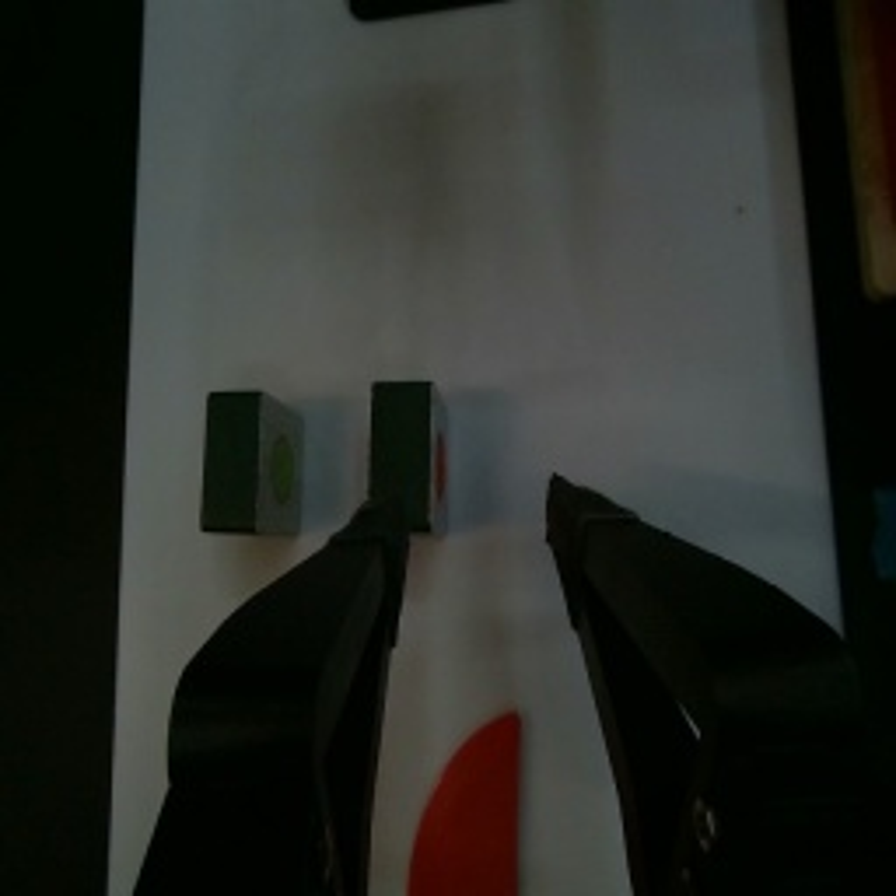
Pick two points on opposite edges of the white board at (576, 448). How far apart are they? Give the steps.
True size ~ 27.4 cm
Endpoints: (127, 448), (824, 448)
Size in the image = 824 - 127 = 697 px
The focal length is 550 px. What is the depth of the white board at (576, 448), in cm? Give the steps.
Distance = focal length * true size / size in the image = 550 * 27.4 / 697 = 21.6 cm
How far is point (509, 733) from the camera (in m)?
0.197
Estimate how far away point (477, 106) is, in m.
0.230
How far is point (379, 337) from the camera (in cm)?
22.2
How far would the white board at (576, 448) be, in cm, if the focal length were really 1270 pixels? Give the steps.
Distance = focal length * true size / size in the image = 1270 * 27.4 / 697 = 49.9 cm
